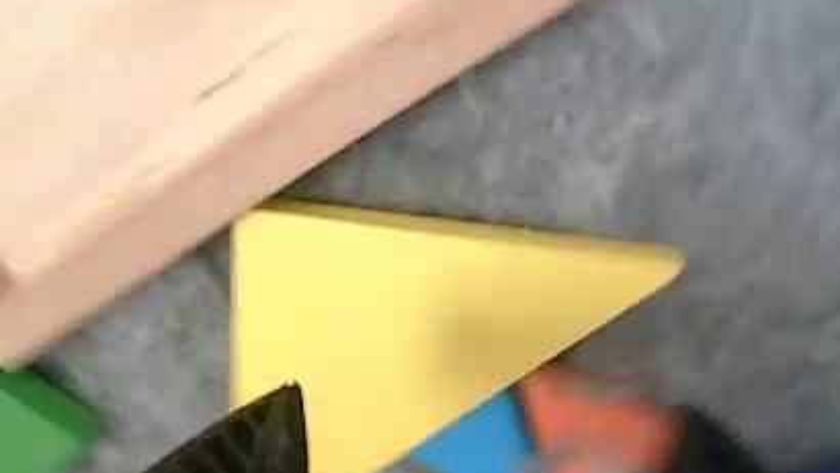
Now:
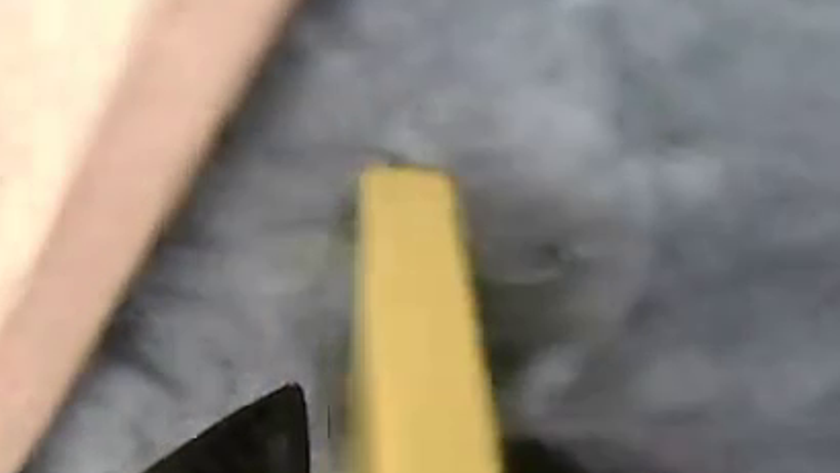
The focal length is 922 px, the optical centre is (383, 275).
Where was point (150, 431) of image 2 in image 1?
[194, 317]
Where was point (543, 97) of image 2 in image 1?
[589, 169]
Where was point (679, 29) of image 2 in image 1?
[682, 157]
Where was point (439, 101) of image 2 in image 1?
[525, 149]
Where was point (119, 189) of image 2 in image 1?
[305, 134]
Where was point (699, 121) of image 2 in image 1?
[671, 215]
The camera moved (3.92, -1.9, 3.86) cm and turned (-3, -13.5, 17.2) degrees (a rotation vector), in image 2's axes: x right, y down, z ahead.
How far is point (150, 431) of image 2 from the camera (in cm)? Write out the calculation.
In image 1: (194, 317)
Lens distortion: small
With the camera's turn undone = (194, 317) rotated by (3, 13.5, -17.2) degrees = (424, 290)
Disparity in x = 424 − 150 = 274 px
Pixels from centre = 424 − 383 = 41 px
Depth = (focal length × move right − pixels from centre × move ahead) ÷ disparity = (922 × 3.92 − 41 × 3.86) ÷ 274 = (3614.24 − 158.26) ÷ 274 = 3455.98 ÷ 274 = 12.6 cm
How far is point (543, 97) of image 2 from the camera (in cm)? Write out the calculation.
In image 1: (589, 169)
Lens distortion: small
With the camera's turn undone = (589, 169) rotated by (3, 13.5, -17.2) degrees = (781, 14)
Disparity in x = 781 − 543 = 238 px
Pixels from centre = 781 − 383 = 398 px
Depth = (focal length × move right − pixels from centre × move ahead) ÷ disparity = (922 × 3.92 − 398 × 3.86) ÷ 238 = (3614.24 − 1536.28) ÷ 238 = 2077.96 ÷ 238 = 8.7 cm
